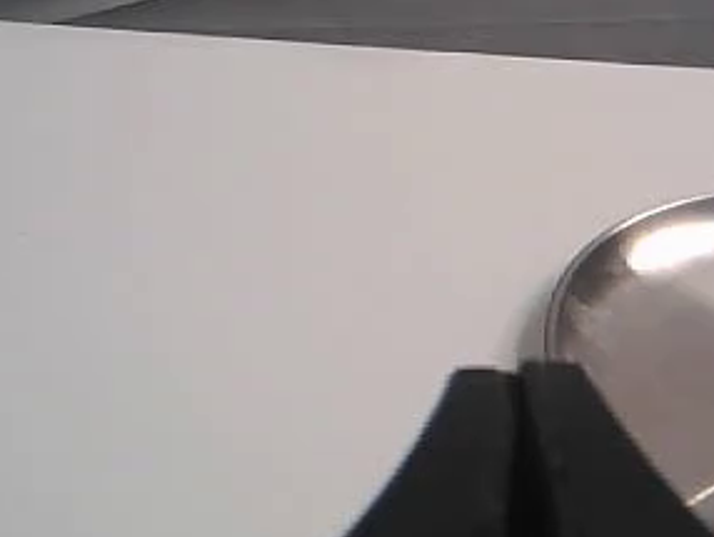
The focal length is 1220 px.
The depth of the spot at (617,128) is 61.5 cm.
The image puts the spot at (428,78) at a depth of 66.2 cm.
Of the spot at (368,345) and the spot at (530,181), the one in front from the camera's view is the spot at (368,345).
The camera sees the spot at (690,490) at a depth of 39.1 cm.
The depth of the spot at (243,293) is 49.1 cm.
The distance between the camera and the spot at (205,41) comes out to 70.1 cm.
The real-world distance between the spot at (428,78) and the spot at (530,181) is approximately 12.1 cm.
